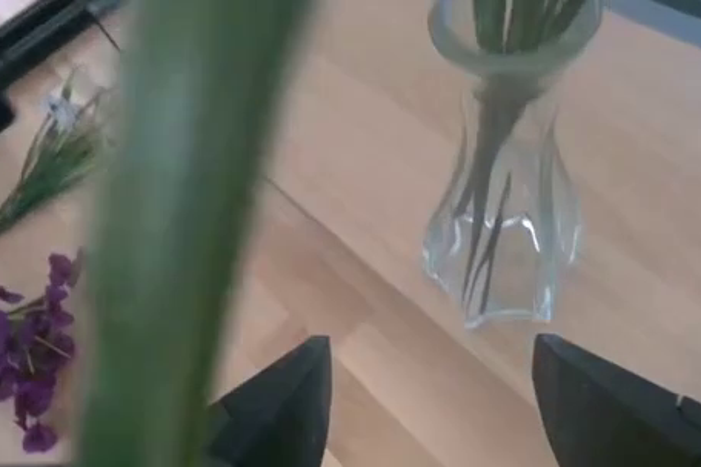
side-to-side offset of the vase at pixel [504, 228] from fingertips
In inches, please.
right by 1.6 inches
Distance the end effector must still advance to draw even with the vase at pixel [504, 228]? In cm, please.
12.3 centimetres
